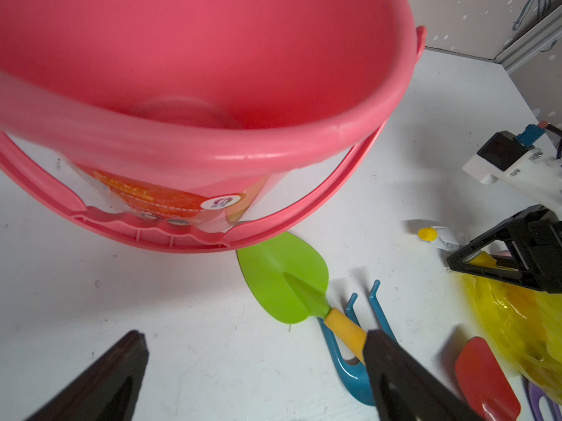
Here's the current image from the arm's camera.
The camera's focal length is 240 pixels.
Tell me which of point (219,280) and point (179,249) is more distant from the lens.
point (219,280)
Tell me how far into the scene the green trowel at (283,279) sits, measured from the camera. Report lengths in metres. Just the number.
0.235
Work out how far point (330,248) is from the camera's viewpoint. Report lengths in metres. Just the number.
0.273
